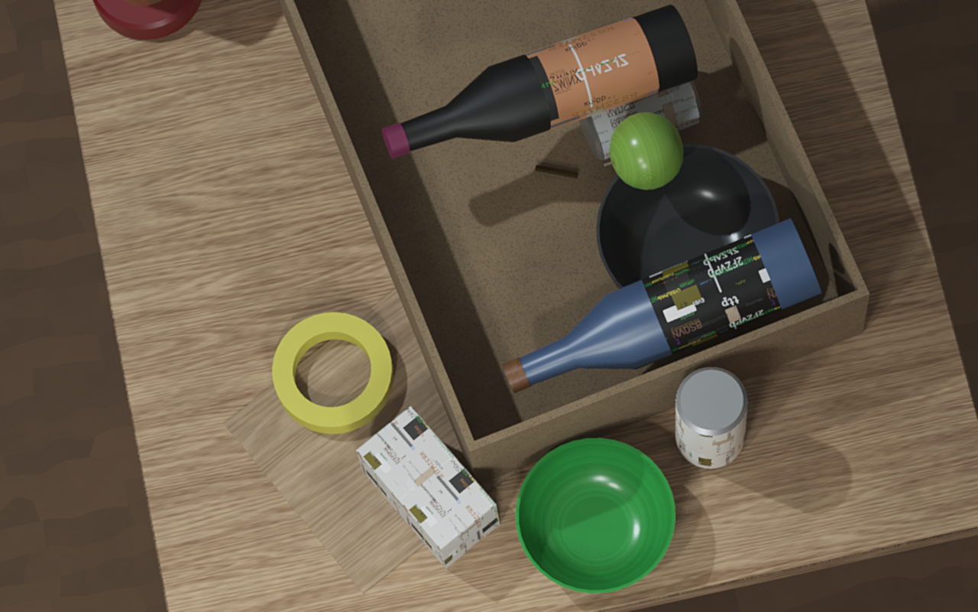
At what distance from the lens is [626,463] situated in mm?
3264

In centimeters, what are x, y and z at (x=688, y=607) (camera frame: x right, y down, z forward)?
(23.9, 36.0, 413.5)

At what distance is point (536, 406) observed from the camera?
3.31 m

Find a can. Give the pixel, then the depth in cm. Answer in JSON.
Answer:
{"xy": [710, 417], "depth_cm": 317.6}

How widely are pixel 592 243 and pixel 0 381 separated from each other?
3.804 ft

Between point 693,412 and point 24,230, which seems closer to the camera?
point 693,412

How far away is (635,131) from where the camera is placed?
128.04 inches

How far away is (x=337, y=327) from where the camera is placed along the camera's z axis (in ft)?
10.90

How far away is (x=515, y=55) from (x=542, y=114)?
18.9cm

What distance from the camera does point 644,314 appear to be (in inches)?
125.75

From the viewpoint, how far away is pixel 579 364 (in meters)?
3.22

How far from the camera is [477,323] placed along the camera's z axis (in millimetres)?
3338

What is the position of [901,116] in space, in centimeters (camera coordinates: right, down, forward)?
(51.6, -23.7, 431.6)

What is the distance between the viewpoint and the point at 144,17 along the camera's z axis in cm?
342.3

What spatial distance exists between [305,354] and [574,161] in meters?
0.33

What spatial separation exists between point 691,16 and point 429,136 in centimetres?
33.7

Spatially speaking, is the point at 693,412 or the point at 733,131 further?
the point at 733,131

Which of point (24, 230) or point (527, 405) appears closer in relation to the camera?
point (527, 405)
